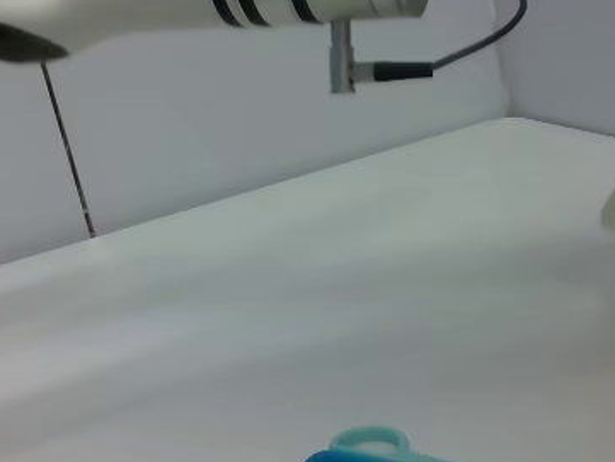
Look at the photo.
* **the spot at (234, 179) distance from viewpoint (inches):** 35.5
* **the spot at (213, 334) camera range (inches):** 23.7
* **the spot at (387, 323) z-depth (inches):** 22.3
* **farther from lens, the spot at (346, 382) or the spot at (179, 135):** spot at (179, 135)
